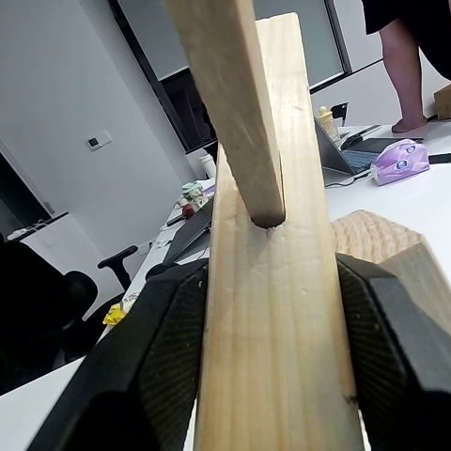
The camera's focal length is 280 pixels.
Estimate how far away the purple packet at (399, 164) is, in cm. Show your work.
Real size ≈ 9.4 cm
Opposite edges: (392, 143), (404, 178)
Apparent size = √((404 - 392)² + (178 - 143)²) = 37 px
Depth = focal length · real size / apparent size = 280 · 9.4 / 37 = 71.1 cm
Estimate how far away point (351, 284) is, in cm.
7.8
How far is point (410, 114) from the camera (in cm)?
100.7
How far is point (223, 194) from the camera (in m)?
0.100
